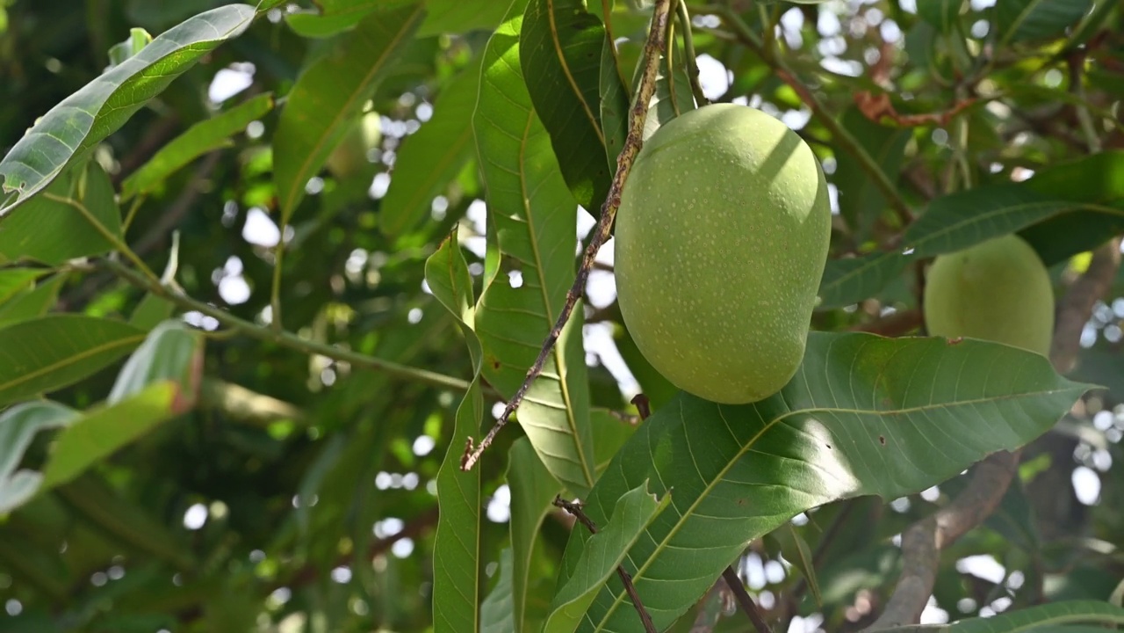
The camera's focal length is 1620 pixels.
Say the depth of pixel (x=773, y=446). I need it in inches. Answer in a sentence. Its depth is about 22.1 in.
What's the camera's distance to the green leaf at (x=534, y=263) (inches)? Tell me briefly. Somewhere near 24.2 in.
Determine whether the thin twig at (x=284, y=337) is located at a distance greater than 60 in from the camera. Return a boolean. False
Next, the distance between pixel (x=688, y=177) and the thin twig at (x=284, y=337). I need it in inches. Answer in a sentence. It's about 12.1 in.
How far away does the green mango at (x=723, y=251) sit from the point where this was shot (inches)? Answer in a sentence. It's 20.2 in away.
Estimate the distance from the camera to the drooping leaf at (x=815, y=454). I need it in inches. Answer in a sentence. The depth is 22.0 in.
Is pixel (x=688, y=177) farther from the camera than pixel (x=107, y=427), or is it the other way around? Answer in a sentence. Pixel (x=688, y=177) is further.
